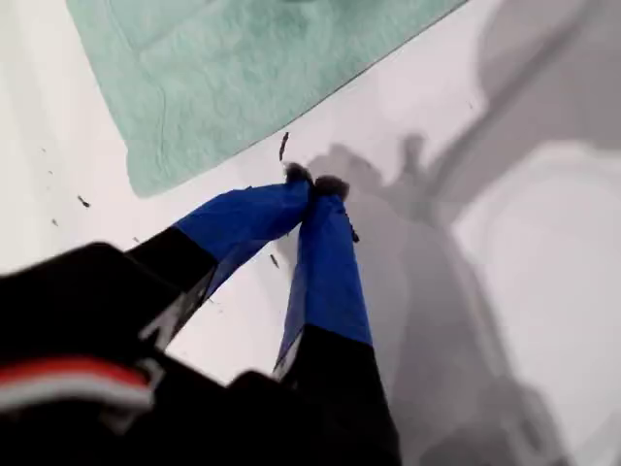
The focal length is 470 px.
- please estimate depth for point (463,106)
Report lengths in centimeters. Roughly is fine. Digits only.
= 15
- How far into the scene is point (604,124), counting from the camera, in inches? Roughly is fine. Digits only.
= 5
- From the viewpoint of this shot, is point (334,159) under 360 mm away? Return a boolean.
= true
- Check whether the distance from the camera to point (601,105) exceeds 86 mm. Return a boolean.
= true
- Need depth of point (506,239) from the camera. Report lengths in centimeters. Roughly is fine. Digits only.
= 15
